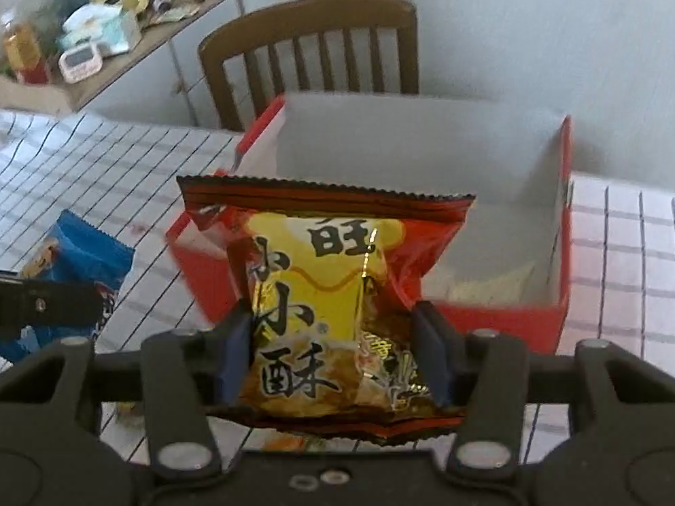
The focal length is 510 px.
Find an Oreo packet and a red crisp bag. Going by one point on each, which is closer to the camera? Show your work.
Oreo packet: at (77, 252), depth ≈ 19.3 cm
Red crisp bag: at (330, 264), depth ≈ 13.7 cm
Depths: 13.7 < 19.3
Answer: red crisp bag
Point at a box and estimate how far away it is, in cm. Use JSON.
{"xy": [508, 237], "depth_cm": 45.3}
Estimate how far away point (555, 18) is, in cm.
101.4
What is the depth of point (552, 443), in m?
0.296
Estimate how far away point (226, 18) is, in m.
1.191
